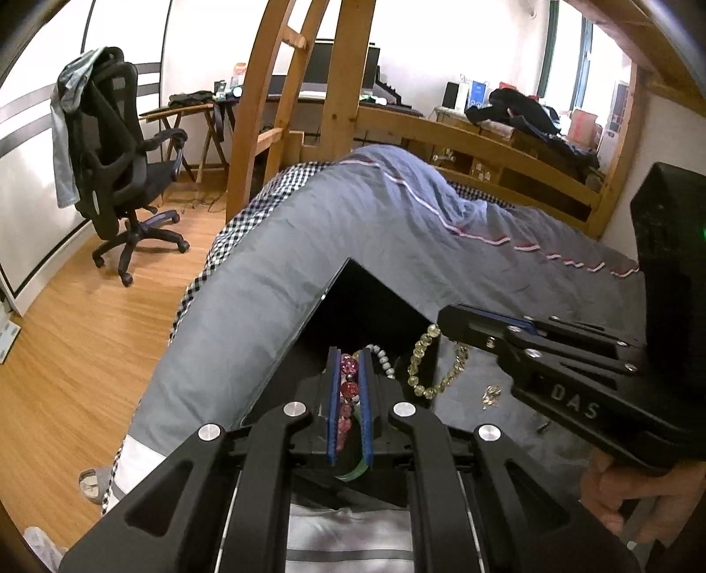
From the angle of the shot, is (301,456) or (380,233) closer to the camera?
(301,456)

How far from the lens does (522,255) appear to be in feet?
1.551

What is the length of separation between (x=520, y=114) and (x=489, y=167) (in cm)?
29.3

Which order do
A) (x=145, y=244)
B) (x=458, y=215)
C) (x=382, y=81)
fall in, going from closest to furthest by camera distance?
1. (x=458, y=215)
2. (x=145, y=244)
3. (x=382, y=81)

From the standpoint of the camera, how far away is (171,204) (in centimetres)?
159.7

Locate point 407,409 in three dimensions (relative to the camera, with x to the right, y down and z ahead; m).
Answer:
(0.018, 0.036, 0.078)

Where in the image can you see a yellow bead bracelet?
[430,366]

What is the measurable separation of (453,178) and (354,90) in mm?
405

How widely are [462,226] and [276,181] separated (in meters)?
0.491

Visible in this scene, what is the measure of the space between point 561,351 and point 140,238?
1.589 meters

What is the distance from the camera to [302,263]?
11.70 inches

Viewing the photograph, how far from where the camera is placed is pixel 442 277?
364mm

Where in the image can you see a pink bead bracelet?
(347, 390)

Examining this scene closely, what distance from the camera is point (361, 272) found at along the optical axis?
0.247 metres

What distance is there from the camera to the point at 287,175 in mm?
673

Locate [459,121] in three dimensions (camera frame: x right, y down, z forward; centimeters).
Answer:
(60.3, -96.2, 121.0)

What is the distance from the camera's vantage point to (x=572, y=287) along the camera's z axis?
1.378 feet

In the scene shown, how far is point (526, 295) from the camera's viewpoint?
39.1cm

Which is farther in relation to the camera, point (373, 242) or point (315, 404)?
point (373, 242)
